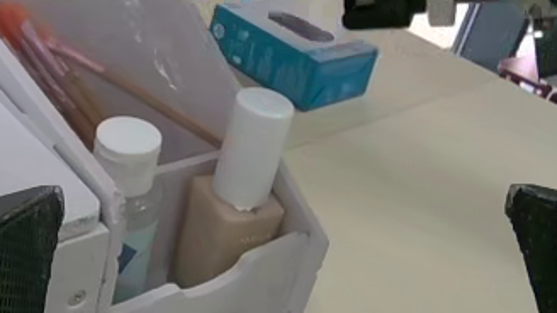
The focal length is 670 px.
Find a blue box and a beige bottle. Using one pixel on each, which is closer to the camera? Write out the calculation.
Blue box: pixel (279, 41), depth: about 53.3 cm
Beige bottle: pixel (233, 208), depth: about 27.8 cm
Depths: 27.8 < 53.3
Closer to the camera: beige bottle
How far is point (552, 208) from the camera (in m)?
0.089
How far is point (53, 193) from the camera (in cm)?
9.8
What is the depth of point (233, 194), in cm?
27.5
